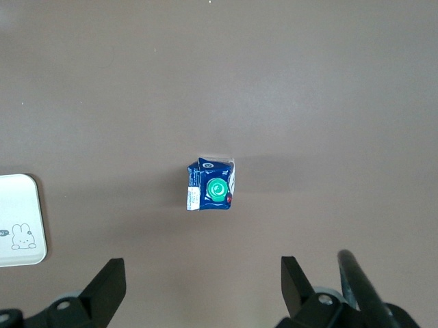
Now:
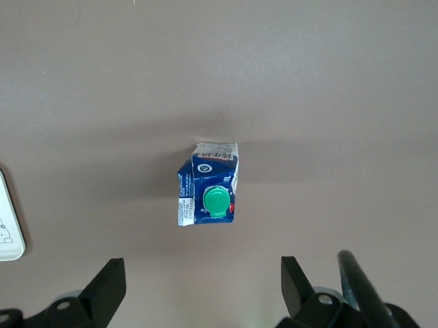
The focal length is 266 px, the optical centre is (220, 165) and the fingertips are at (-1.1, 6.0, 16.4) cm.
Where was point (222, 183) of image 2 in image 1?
[221, 176]
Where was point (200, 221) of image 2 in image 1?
[204, 207]
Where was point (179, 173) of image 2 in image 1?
[189, 167]
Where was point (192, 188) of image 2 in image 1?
[198, 179]
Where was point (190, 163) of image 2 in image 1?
[197, 162]
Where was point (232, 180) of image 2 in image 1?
[229, 175]
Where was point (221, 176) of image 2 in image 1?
[220, 171]
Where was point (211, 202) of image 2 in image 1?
[213, 190]
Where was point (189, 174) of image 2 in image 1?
[197, 168]
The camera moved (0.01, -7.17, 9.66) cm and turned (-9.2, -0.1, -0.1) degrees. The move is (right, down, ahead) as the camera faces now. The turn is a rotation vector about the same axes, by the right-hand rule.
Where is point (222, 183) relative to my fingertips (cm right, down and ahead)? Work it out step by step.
In image 1: (221, 176)
Lens distortion: small
Without the rotation = (221, 176) rotated by (9.2, 0.1, 0.1) degrees = (221, 133)
Shift in y = 133 − 183 = -50 px
Pixels from centre = 133 − 165 = -32 px
Depth = (focal length × move down − pixels from centre × move ahead) / shift = (266 × (-7.17) − (-32) × 9.66) / (-50) = (-1907.22 − (-309.12)) / (-50) = -1598.1 / (-50) = 32.0 cm
Right of the camera = (x − centre x) × depth / focal length = (222 − 220) × 32.0 / 266 = 0.2 cm
Down from the camera = (y − centre y) × depth / focal length = (183 − 165) × 32.0 / 266 = 2.2 cm
Offset = (right, down, depth) − fingertips = (0.2, 2.2, 32.0) − (-1.1, 6.0, 16.4) = (1.3, -3.8, 15.6) cm
Between the fingers? no
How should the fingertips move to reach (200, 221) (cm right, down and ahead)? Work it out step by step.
In image 1: (204, 207)
Lens distortion: small
Without the rotation = (204, 207) rotated by (9.2, 0.1, 0.1) degrees = (205, 164)
Shift in y = 164 − 221 = -57 px
Pixels from centre = 164 − 165 = -1 px
Depth = (focal length × move down − pixels from centre × move ahead) / shift = (266 × (-7.17) − (-1) × 9.66) / (-57) = (-1907.22 − (-9.66)) / (-57) = -1897.56 / (-57) = 33.3 cm
Right of the camera = (x − centre x) × depth / focal length = (200 − 220) × 33.3 / 266 = -2.5 cm
Down from the camera = (y − centre y) × depth / focal length = (221 − 165) × 33.3 / 266 = 7.0 cm
Offset = (right, down, depth) − fingertips = (-2.5, 7.0, 33.3) − (-1.1, 6.0, 16.4) = (-1.4, 1.0, 16.9) cm
Between the fingers? no
